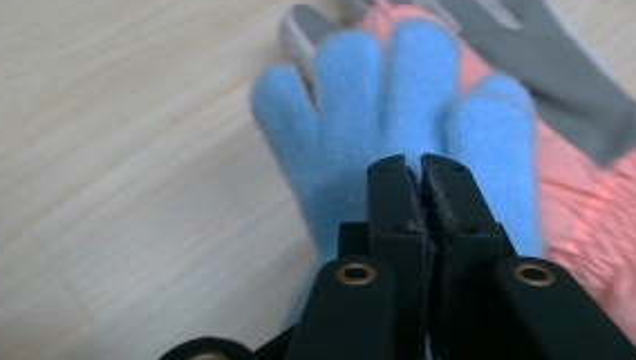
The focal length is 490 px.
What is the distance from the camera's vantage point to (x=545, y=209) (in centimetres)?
15.2

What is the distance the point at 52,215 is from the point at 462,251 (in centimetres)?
17.7

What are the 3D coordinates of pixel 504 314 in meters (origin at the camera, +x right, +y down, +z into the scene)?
(0.026, 0.019, 0.065)

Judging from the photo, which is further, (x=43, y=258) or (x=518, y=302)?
(x=43, y=258)

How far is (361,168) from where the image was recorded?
0.118 metres

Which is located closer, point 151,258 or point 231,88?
point 151,258

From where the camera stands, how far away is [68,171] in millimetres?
209

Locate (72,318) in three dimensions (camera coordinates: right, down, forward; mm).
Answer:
(-87, 49, 185)

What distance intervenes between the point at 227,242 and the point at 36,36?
139mm

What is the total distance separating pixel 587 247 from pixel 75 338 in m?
0.178

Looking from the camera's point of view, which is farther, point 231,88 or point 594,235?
point 231,88

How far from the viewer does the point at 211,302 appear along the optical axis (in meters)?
0.185

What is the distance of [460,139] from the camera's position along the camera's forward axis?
0.390ft

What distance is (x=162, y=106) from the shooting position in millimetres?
220

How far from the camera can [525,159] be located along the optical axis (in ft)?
0.384

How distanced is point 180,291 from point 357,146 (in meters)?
0.102

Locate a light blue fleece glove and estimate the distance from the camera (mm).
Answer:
[401, 108], 125 mm

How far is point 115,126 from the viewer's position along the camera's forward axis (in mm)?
217
